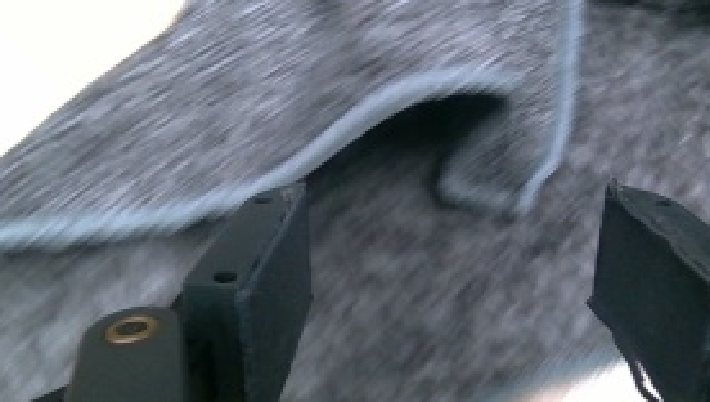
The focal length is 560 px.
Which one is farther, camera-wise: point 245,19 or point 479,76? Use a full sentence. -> Of point 245,19 and point 479,76, the camera is farther from point 245,19.
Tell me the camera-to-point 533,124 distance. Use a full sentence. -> From where the picture was taken, point 533,124 is about 0.129 m away.
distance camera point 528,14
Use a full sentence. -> The range from the camera to point 528,14 is 0.141 m.
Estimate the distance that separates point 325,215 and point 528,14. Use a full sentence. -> The actual distance between point 325,215 and point 528,14 is close to 0.074 m.
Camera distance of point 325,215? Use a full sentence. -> From the lens, point 325,215 is about 0.131 m away.
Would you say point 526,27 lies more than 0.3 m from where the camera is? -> no
